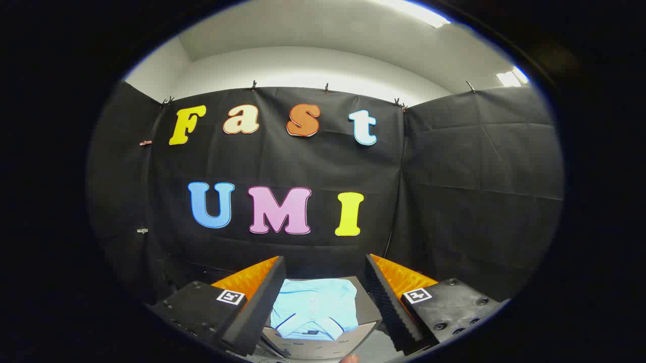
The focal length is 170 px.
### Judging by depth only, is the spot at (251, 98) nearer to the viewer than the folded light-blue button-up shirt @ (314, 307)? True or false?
false

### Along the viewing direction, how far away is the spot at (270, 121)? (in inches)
roughly 34in

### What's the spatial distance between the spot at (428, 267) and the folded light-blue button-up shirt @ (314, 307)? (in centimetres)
roughly 66cm

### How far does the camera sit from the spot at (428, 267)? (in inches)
roughly 27in

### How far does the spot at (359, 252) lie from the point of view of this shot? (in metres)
roughly 0.96m

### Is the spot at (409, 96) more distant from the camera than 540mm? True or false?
true

